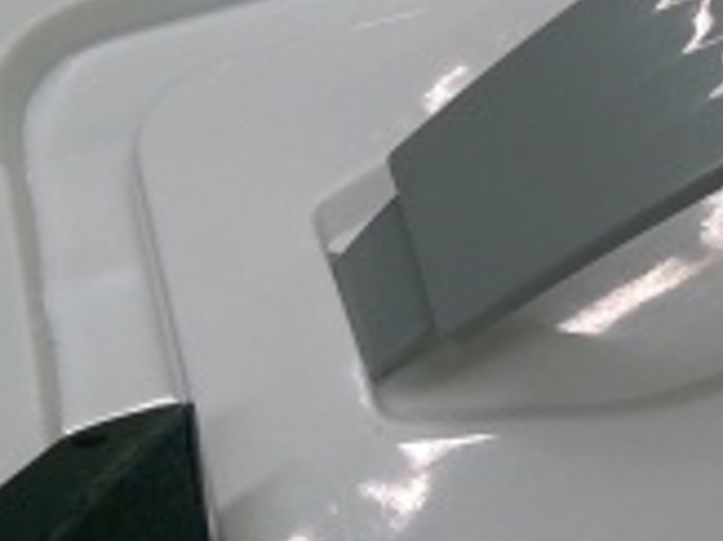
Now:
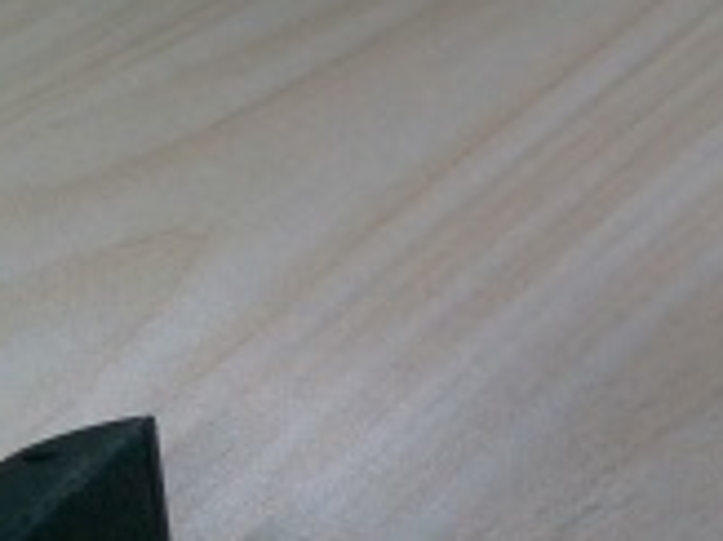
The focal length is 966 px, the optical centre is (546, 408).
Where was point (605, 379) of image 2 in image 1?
out of view
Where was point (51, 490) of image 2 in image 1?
on the gripper
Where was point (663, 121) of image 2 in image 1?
out of view
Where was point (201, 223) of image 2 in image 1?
out of view
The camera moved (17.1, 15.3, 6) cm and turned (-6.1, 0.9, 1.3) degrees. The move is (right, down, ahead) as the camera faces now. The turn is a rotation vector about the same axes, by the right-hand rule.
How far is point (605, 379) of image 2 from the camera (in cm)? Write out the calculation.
Same point in image 1: out of view, so can't triangulate
Depth: about 11.1 cm
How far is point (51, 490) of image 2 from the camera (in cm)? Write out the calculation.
Same point in image 1: it moves with the camera, so can't triangulate
Depth: about 7.1 cm
